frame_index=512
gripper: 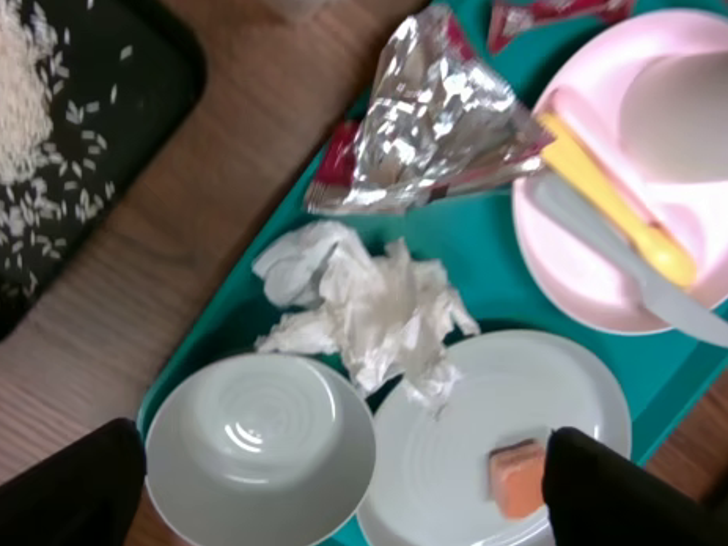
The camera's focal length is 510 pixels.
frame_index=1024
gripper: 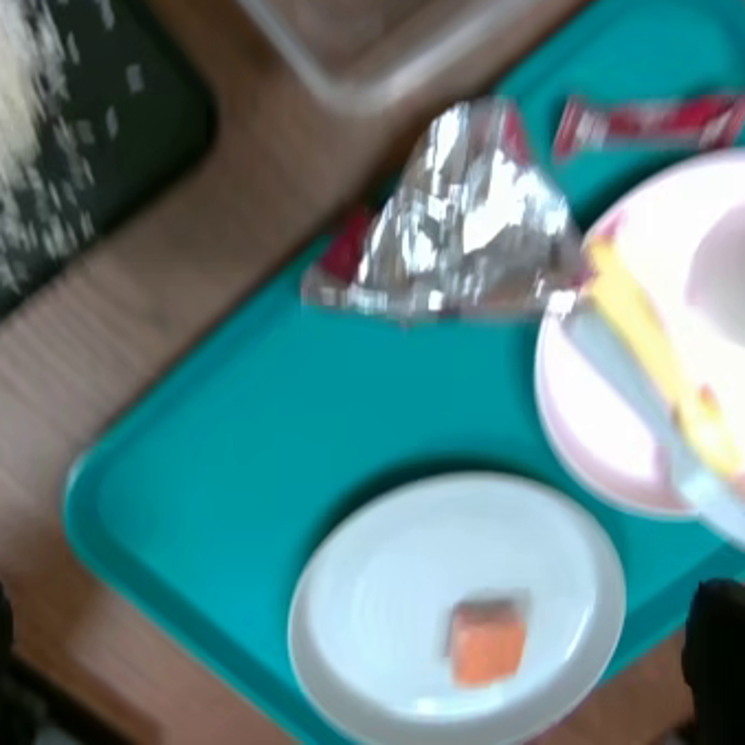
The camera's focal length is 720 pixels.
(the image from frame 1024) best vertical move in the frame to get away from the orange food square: up
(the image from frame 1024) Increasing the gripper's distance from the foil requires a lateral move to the left.
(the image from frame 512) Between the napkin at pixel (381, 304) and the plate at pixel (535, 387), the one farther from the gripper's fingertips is the plate.
